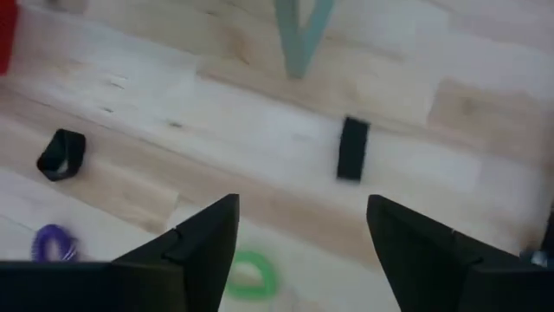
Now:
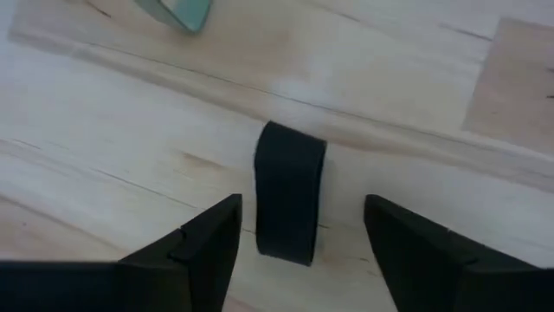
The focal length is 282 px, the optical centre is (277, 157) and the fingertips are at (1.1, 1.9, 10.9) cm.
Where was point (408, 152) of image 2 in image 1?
[404, 133]
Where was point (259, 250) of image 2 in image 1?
[338, 175]
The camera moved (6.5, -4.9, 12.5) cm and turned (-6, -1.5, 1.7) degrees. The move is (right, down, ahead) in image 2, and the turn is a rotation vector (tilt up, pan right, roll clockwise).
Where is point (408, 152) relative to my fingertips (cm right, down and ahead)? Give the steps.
Match in image 1: (404, 133)
Lens distortion: small
With the camera's turn undone = (404, 133) rotated by (6, 1.5, -1.7) degrees = (414, 98)
Disparity in y = 98 - 152 = -54 px
Pixels from centre = 98 - 157 = -59 px
Depth = (focal length * move down - pixels from centre * move ahead) / disparity = (282 * (-4.9) - (-59) * 12.5) / (-54) = (-1381.8 - (-737.5)) / (-54) = -644.3 / (-54) = 11.9 cm
Right of the camera = (x - centre x) * depth / focal length = (408 - 277) * 11.9 / 282 = 5.5 cm
Down from the camera = (y - centre y) * depth / focal length = (152 - 157) * 11.9 / 282 = -0.2 cm
Offset = (right, down, depth) - fingertips = (5.5, -0.2, 11.9) - (1.1, 1.9, 10.9) = (4.4, -2.1, 1.0) cm
Between the fingers? no
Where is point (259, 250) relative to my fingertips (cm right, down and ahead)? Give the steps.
Match in image 1: (338, 175)
Lens distortion: small
With the camera's turn undone = (338, 175) rotated by (6, 1.5, -1.7) degrees = (346, 144)
Disparity in y = 144 - 250 = -106 px
Pixels from centre = 144 - 157 = -13 px
Depth = (focal length * move down - pixels from centre * move ahead) / disparity = (282 * (-4.9) - (-13) * 12.5) / (-106) = (-1381.8 - (-162.5)) / (-106) = -1219.3 / (-106) = 11.5 cm
Right of the camera = (x - centre x) * depth / focal length = (259 - 277) * 11.5 / 282 = -0.7 cm
Down from the camera = (y - centre y) * depth / focal length = (250 - 157) * 11.5 / 282 = 3.8 cm
Offset = (right, down, depth) - fingertips = (-0.7, 3.8, 11.5) - (1.1, 1.9, 10.9) = (-1.8, 1.9, 0.6) cm
Between the fingers? no
